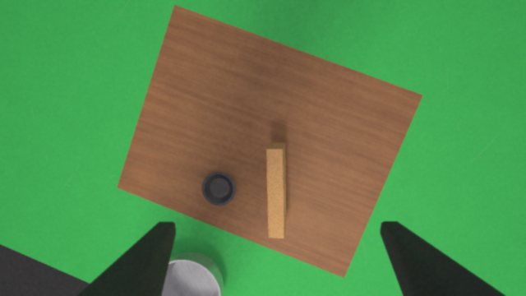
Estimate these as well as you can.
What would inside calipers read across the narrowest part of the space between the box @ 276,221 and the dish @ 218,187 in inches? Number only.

2

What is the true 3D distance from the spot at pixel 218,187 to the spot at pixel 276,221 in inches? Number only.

5

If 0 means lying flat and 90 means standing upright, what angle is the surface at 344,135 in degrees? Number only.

0

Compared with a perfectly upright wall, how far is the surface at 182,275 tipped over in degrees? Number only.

90

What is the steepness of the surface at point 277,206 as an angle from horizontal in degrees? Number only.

0

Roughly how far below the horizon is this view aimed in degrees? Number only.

81

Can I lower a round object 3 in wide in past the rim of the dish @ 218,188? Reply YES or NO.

NO

